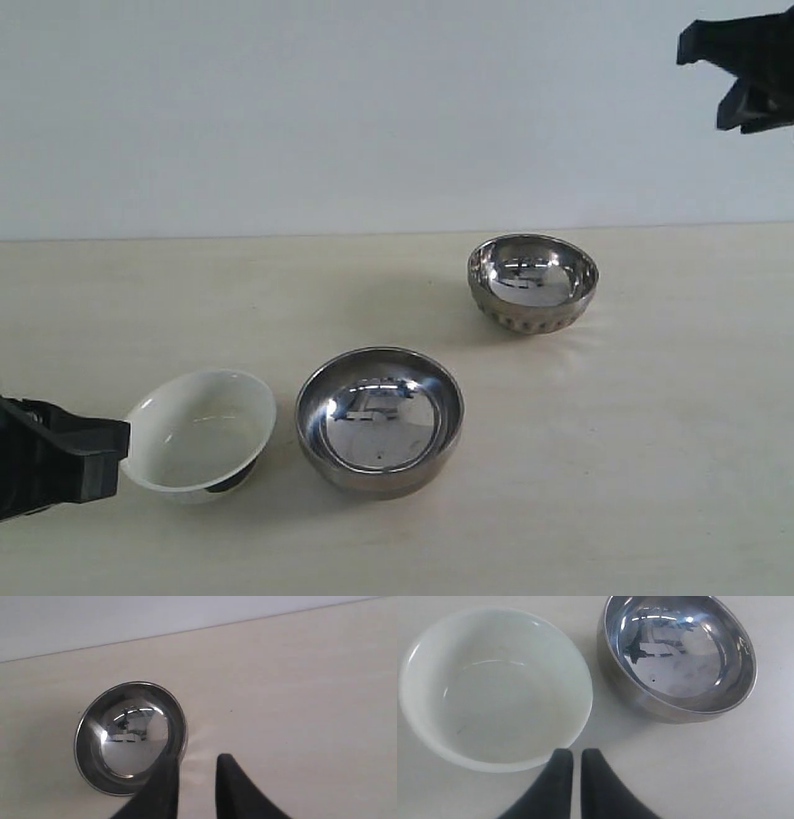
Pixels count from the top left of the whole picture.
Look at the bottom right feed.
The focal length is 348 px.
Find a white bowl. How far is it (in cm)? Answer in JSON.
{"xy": [495, 689], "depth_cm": 28.2}
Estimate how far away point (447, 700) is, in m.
0.27
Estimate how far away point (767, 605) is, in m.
0.45
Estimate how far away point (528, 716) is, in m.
0.28
